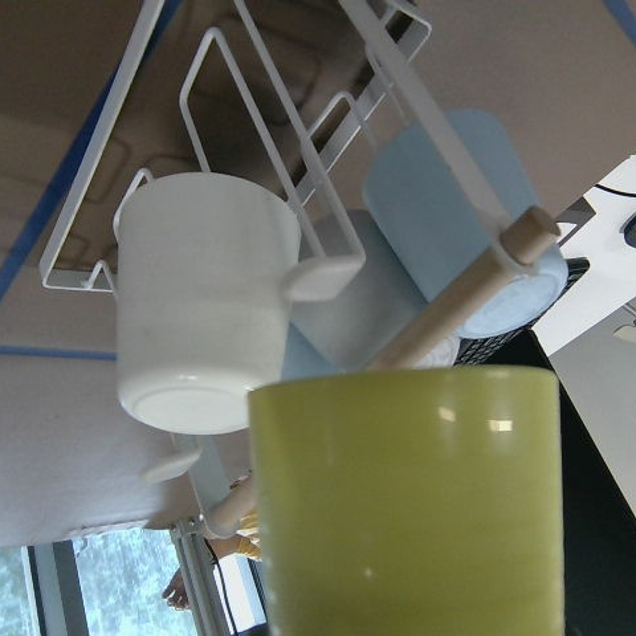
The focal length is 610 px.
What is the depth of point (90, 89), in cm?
28.0
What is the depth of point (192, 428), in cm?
23.8
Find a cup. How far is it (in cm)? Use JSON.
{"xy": [408, 484], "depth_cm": 8.6}
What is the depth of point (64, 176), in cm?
31.4
